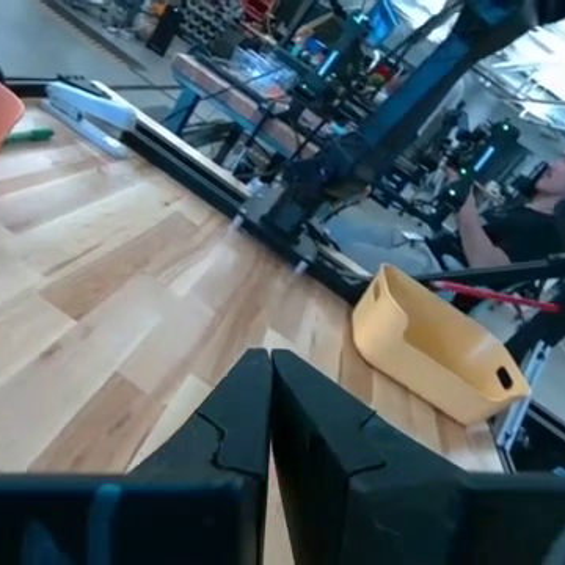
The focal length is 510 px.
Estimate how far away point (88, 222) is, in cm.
49.0
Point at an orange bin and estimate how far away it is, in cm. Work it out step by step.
Pixel: (400, 327)
Edge pixels: (359, 300), (511, 401)
Size in pixels = √((511 − 359)² + (401 − 300)²) = 182 px
True size ≈ 19.9 cm
Distance = focal length × true size ÷ size in pixels = 510 × 19.9 ÷ 182 = 55.8 cm
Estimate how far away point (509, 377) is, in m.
0.598
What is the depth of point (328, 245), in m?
0.742
